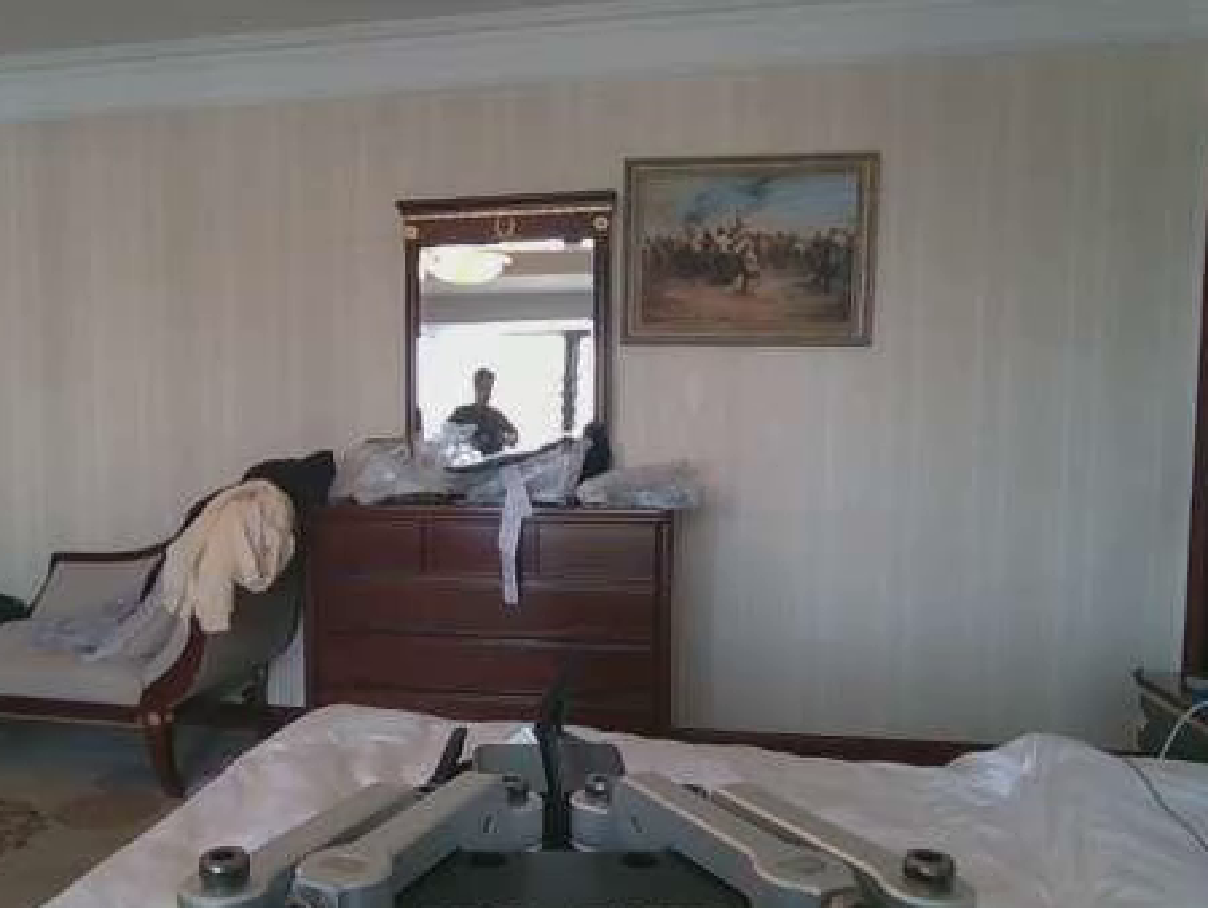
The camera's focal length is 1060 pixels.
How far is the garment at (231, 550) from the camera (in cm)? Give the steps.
True span: about 48.0 cm
Opposite edges: (174, 611), (285, 494)
Span in the image = sqrt((285 - 174)^2 + (611 - 494)^2) = 161 px
Distance from the camera = focal length * true span / span in the image = 1060 * 48.0 / 161 = 316.0 cm
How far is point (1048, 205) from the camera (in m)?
3.272
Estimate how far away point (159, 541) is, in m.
4.027
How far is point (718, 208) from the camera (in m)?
3.473
